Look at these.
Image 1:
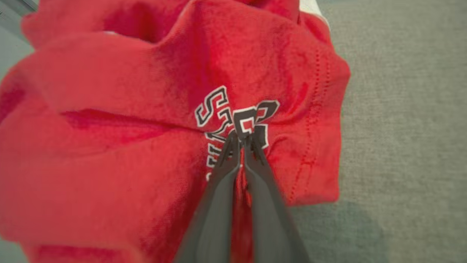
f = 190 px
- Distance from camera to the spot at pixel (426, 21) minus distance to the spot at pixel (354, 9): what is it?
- about -2.8 cm
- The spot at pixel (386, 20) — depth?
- about 12.1 cm
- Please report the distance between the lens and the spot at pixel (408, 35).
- about 10.8 cm
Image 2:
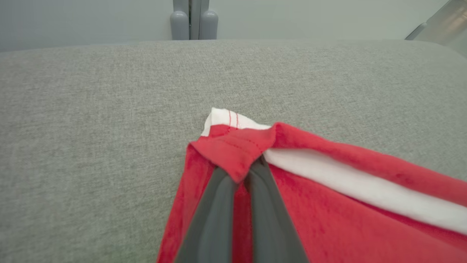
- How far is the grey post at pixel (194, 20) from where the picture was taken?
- about 41.7 cm
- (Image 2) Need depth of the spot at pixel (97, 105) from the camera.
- about 11.9 cm
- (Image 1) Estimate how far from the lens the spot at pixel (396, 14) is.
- about 12.1 cm
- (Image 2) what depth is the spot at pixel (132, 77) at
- about 13.8 cm
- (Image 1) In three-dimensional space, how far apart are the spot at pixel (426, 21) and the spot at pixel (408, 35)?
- about 2.0 cm
